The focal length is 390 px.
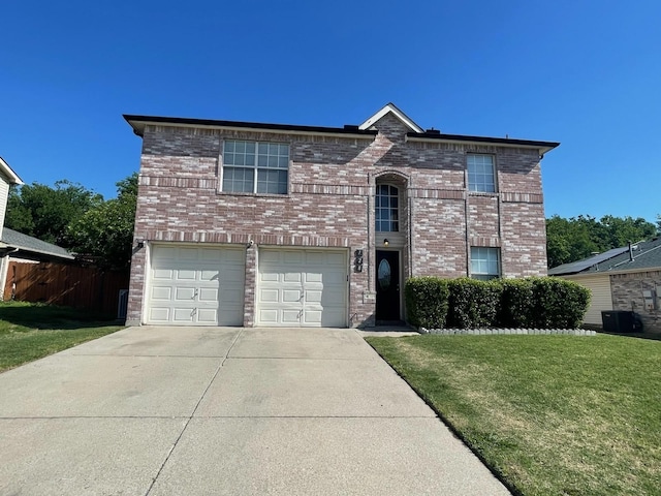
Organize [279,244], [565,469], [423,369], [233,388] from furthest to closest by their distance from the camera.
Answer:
[279,244] → [423,369] → [233,388] → [565,469]

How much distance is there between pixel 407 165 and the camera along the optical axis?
12.5m

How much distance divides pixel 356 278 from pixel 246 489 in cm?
896

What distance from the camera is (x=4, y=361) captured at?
6.41 metres

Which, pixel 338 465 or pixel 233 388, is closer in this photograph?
pixel 338 465

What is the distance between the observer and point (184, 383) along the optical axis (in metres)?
5.39

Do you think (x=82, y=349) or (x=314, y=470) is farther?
(x=82, y=349)

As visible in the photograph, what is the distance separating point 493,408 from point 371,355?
3.29 meters

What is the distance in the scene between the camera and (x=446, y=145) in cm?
1280

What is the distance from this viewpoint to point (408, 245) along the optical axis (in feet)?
40.1

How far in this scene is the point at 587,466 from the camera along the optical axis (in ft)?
10.3

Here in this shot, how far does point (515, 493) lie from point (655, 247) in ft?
69.9

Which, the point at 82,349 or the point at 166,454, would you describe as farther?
the point at 82,349

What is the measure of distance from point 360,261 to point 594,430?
26.7 feet

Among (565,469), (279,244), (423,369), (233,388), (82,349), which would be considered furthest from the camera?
(279,244)

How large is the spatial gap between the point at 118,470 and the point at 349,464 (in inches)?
72.6

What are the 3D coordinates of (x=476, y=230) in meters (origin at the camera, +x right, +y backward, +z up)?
(4.73, -12.45, 0.55)

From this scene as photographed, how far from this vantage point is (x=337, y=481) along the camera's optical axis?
2.96 m

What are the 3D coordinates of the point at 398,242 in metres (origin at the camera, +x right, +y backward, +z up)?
(2.22, -12.66, 0.19)

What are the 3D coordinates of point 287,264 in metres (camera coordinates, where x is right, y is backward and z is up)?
(-1.29, -11.60, -0.48)

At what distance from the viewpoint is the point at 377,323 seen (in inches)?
476

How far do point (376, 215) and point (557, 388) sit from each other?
8.29 meters

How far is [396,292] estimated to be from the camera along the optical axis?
12.7 metres
